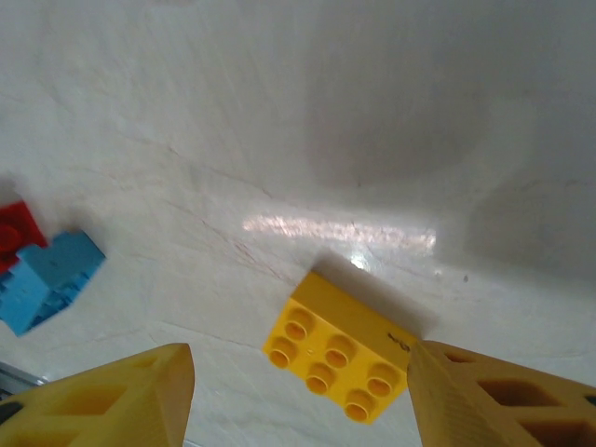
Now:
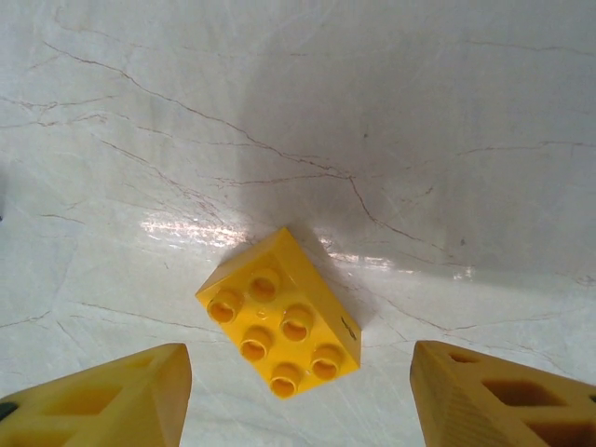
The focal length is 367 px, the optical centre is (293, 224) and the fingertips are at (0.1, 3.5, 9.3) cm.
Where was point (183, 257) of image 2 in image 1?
[229, 288]
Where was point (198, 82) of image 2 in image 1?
[221, 151]
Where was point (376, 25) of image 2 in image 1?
[352, 92]
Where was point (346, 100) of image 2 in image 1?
[338, 155]
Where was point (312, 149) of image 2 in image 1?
[317, 199]
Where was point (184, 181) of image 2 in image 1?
[222, 228]
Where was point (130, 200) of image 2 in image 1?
[186, 243]
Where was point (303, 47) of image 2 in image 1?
[294, 116]
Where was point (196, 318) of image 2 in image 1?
[244, 337]
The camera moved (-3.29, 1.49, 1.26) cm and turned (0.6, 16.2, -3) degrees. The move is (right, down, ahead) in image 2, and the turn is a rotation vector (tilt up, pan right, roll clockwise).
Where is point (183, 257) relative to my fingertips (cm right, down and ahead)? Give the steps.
Match in image 1: (229, 288)
Lens distortion: small
Without the rotation = (229, 288) rotated by (-0.6, -16.2, 3) degrees = (109, 292)
Shift in x = 109 - 183 = -74 px
Pixels from centre = 109 - 293 = -184 px
Depth = (focal length × move right - pixels from centre × move ahead) / shift = (367 × (-3.29) - (-184) × 1.26) / (-74) = (-1207.43 - (-231.84)) / (-74) = -975.59 / (-74) = 13.2 cm
Right of the camera = (x - centre x) × depth / focal length = (183 - 293) × 13.2 / 367 = -4.0 cm
Down from the camera = (y - centre y) × depth / focal length = (257 - 224) × 13.2 / 367 = 1.2 cm
Offset = (right, down, depth) - fingertips = (-4.0, 1.2, 13.2) - (0.1, 3.5, 9.3) = (-4.1, -2.3, 3.9) cm
Between the fingers? no
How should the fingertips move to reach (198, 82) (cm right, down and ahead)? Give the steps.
Match in image 1: (221, 151)
Lens distortion: small
Without the rotation = (221, 151) rotated by (-0.6, -16.2, 3) degrees = (108, 141)
Shift in x = 108 - 198 = -90 px
Pixels from centre = 108 - 293 = -185 px
Depth = (focal length × move right - pixels from centre × move ahead) / shift = (367 × (-3.29) - (-185) × 1.26) / (-90) = (-1207.43 - (-233.1)) / (-90) = -974.33 / (-90) = 10.8 cm
Right of the camera = (x - centre x) × depth / focal length = (198 - 293) × 10.8 / 367 = -2.8 cm
Down from the camera = (y - centre y) × depth / focal length = (82 - 224) × 10.8 / 367 = -4.2 cm
Offset = (right, down, depth) - fingertips = (-2.8, -4.2, 10.8) - (0.1, 3.5, 9.3) = (-2.9, -7.7, 1.5) cm
Between the fingers? no
